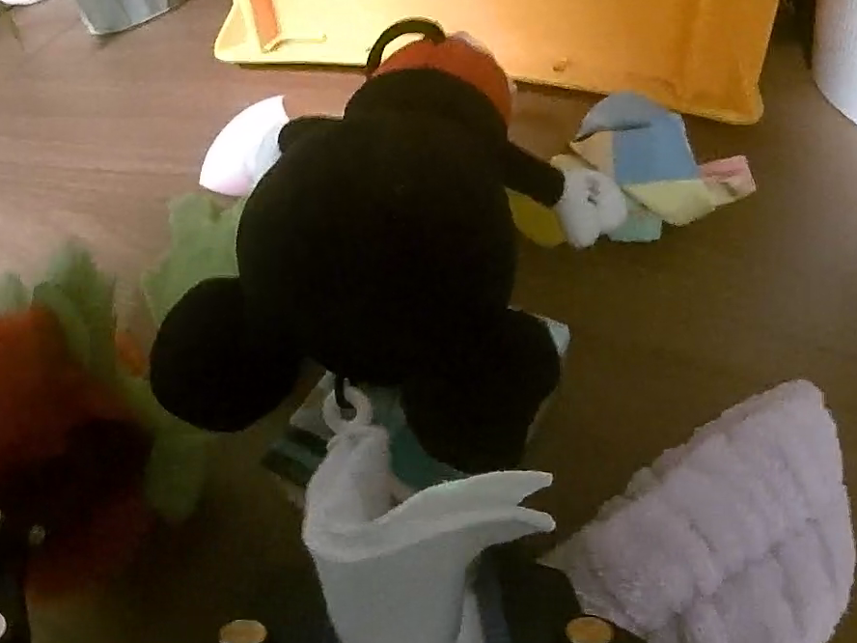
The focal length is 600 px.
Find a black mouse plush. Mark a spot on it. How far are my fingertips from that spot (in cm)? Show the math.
Where the fingertips would meet: at (417, 526), depth ≈ 12.9 cm
Black mouse plush: at (379, 232), depth ≈ 11.7 cm
Forward = object depth − fingertip depth = 11.7 − 12.9 = -1.2 cm
Right of the fingertips ≈ -0.8 cm
Down from the fingertips ≈ -6.2 cm
Distance = √(forward² + right² + down²) = √((-1.2)² + (-0.8)² + (-6.2)²) = 6.4 cm
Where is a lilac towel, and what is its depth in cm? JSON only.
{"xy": [722, 554], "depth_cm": 9.8}
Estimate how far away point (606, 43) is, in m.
0.233
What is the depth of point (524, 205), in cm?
19.6
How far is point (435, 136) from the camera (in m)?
0.126
